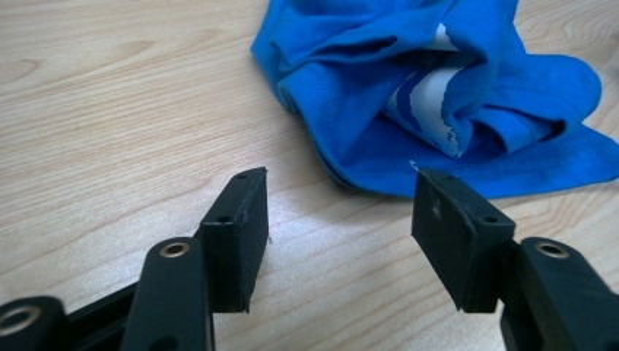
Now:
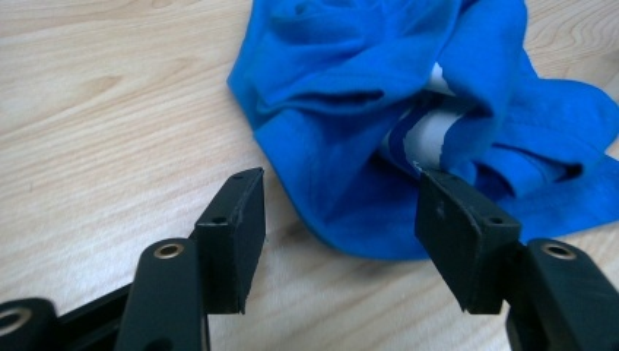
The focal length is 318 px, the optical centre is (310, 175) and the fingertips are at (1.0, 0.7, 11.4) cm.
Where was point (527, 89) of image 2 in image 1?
[518, 62]
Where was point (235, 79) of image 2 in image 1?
[258, 46]
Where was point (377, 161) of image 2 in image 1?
[385, 120]
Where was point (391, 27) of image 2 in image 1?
[400, 4]
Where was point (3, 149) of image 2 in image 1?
[51, 95]
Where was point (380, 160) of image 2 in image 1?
[387, 119]
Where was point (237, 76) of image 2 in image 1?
[260, 44]
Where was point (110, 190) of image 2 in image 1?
[146, 133]
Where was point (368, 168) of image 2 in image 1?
[378, 124]
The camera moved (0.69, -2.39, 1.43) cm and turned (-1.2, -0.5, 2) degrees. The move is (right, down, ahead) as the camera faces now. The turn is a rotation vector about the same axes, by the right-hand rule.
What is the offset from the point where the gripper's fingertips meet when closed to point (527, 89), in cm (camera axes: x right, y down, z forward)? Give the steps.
Match in image 1: (518, 62)
Lens distortion: small
Corrected for the turn = (518, 62) rotated by (1.2, 0.5, -2) degrees = (519, 46)
Parallax in y = 46 − 89 = -43 px
Pixels from centre = 46 − 175 = -129 px
Depth = (focal length × move down − pixels from centre × move ahead) / parallax = (318 × (-2.39) − (-129) × 1.43) / (-43) = (-760.02 − (-184.47)) / (-43) = -575.55 / (-43) = 13.4 cm
Right of the camera ≈ 9.3 cm
Down from the camera ≈ -3.7 cm
From the fingertips = (right, down, depth) − fingertips = (9.3, -3.7, 13.4) − (1.0, 0.7, 11.4) = (8.3, -4.4, 2.0) cm
Between the fingers? no
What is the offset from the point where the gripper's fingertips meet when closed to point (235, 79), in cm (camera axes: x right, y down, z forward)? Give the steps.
Match in image 1: (258, 46)
Lens distortion: small
Corrected for the turn = (258, 46) rotated by (1.2, 0.5, -2) degrees = (256, 40)
Parallax in y = 40 − 79 = -39 px
Pixels from centre = 40 − 175 = -135 px
Depth = (focal length × move down − pixels from centre × move ahead) / parallax = (318 × (-2.39) − (-135) × 1.43) / (-39) = (-760.02 − (-193.05)) / (-39) = -566.97 / (-39) = 14.5 cm
Right of the camera = (x − centre x) × depth / focal length = (235 − 310) × 14.5 / 318 = -3.4 cm
Down from the camera = (y − centre y) × depth / focal length = (79 − 175) × 14.5 / 318 = -4.4 cm
From the fingertips = (right, down, depth) − fingertips = (-3.4, -4.4, 14.5) − (1.0, 0.7, 11.4) = (-4.4, -5.1, 3.1) cm
Between the fingers? no
